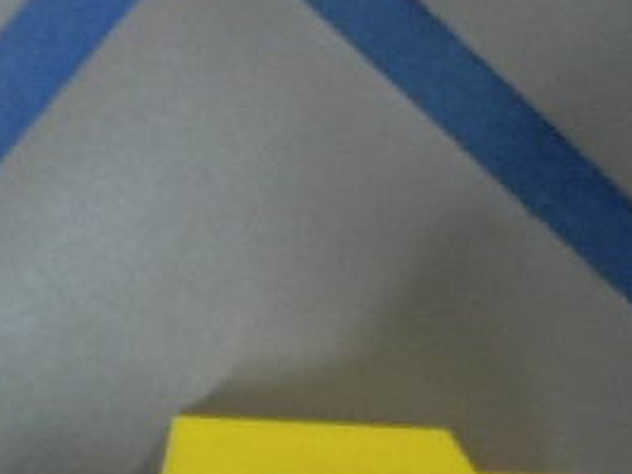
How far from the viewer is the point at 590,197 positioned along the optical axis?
0.149 metres

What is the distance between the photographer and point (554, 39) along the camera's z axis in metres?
0.147

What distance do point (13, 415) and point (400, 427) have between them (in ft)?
0.171

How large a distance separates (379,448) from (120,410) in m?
0.036

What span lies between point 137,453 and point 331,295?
0.034 meters

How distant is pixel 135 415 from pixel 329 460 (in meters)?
0.031

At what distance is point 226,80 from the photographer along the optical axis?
0.474ft

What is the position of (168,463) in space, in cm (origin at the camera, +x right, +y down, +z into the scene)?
(-1.7, 2.6, 12.7)

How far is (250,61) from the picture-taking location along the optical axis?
0.144m

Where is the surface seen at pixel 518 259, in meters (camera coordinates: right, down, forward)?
(0.027, 0.003, 0.150)

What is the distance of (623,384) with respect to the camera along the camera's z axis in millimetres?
152

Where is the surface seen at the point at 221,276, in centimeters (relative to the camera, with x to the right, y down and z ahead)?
(-1.3, 0.5, 14.7)

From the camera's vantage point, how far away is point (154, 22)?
0.143 meters

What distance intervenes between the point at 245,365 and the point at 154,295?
0.050 feet

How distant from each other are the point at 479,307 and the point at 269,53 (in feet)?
0.144

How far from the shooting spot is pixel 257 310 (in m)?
0.148

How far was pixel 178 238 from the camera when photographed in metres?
0.146

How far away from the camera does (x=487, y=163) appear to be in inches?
5.81
